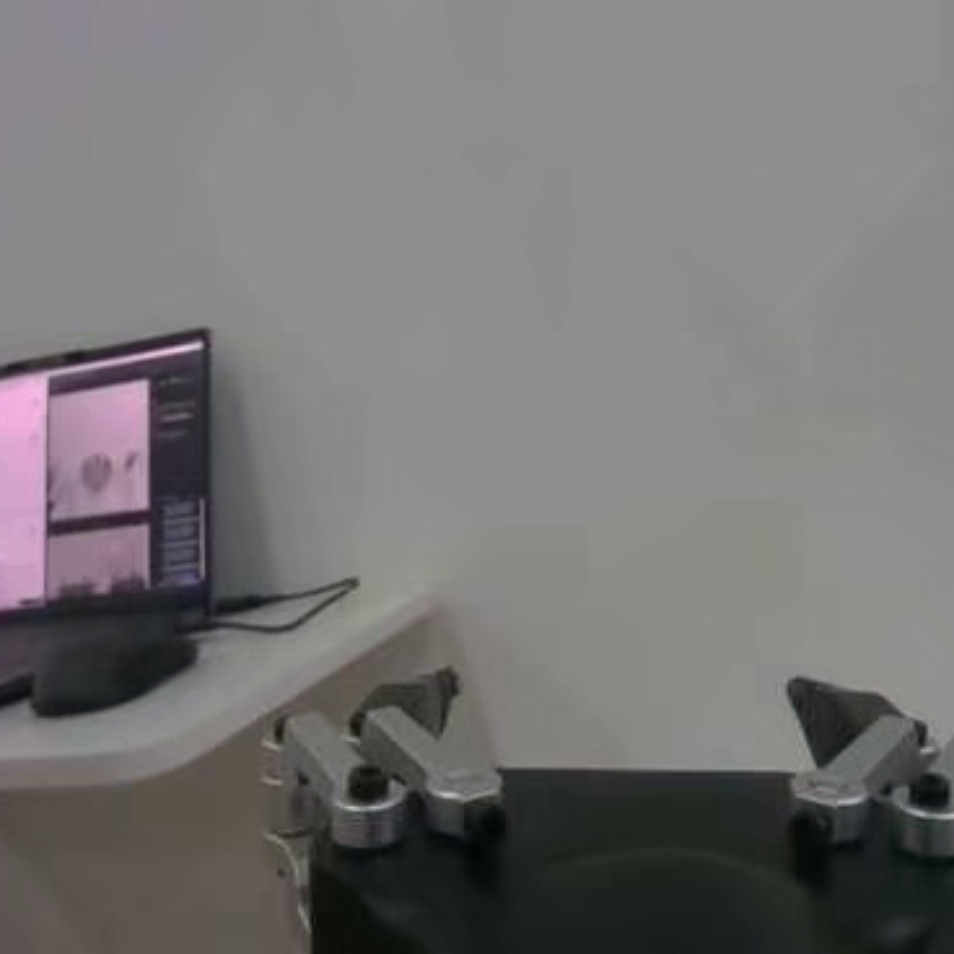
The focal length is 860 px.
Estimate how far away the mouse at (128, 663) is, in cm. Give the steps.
Actual size ≈ 9.7 cm
Edge pixels: (35, 687), (196, 647)
Size in pixels = √((196 − 35)² + (687 − 647)²) = 166 px
Depth = focal length × actual size / size in pixels = 860 × 9.7 / 166 = 50.3 cm
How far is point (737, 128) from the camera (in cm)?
65.5
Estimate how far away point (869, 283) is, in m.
0.64
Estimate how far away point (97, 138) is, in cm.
79.5
